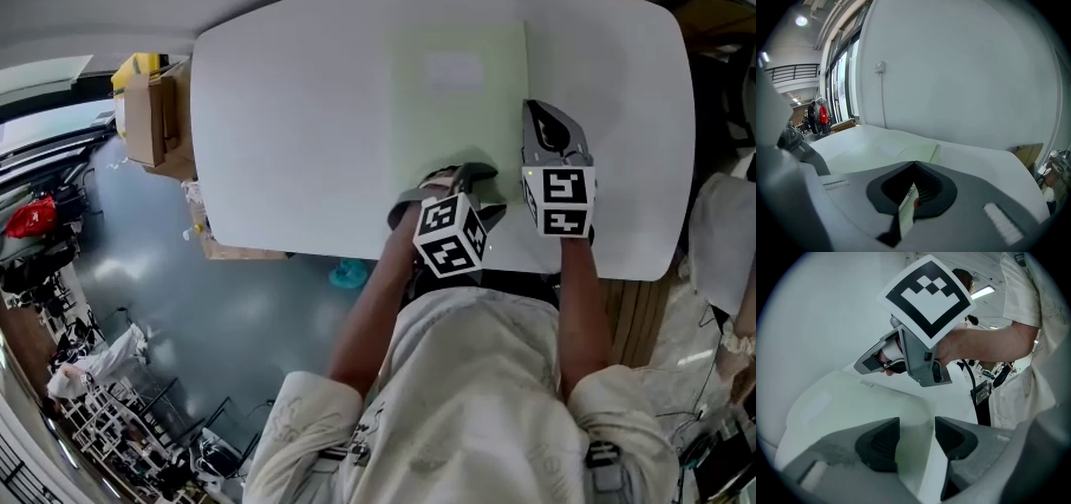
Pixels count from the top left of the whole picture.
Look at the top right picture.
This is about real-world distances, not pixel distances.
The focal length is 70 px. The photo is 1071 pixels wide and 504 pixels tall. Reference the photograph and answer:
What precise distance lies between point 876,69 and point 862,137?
0.529 meters

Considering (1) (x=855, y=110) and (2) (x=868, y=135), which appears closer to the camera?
(2) (x=868, y=135)

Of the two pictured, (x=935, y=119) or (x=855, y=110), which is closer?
(x=935, y=119)

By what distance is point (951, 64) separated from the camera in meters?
0.331

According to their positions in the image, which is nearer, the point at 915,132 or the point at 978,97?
the point at 978,97

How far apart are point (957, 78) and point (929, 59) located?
201 mm

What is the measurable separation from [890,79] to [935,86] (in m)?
0.331

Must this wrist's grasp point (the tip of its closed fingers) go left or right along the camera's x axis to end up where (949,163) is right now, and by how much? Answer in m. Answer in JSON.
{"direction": "right", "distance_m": 0.140}

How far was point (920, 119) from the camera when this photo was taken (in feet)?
1.625

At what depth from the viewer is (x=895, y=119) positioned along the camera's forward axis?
22.50 inches

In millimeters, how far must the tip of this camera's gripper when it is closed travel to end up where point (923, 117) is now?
395

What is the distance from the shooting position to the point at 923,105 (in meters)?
0.461

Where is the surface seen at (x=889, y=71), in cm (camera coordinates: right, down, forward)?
(-19.0, -39.3, 47.9)

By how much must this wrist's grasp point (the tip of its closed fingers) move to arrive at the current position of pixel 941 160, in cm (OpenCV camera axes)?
(11.5, 9.1, 15.9)

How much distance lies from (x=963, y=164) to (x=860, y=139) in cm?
55.9

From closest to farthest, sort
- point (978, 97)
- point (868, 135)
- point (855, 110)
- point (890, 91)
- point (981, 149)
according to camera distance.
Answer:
point (981, 149), point (978, 97), point (868, 135), point (890, 91), point (855, 110)

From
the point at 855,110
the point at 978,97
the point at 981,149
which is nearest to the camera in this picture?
the point at 981,149

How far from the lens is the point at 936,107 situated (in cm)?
43.9

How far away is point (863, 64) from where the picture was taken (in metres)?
0.533

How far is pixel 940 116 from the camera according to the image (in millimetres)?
443

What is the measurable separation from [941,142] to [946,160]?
0.442 feet

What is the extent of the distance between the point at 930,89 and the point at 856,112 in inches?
62.08

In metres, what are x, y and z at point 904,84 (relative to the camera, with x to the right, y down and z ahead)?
(-0.071, -0.271, 0.469)

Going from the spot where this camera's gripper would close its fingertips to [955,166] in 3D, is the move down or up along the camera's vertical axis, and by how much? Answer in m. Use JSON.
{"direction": "down", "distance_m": 0.100}

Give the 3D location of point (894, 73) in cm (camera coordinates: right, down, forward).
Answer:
(-14.7, -37.0, 46.8)

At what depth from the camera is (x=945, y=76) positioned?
1.202ft

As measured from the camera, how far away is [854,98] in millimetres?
1222
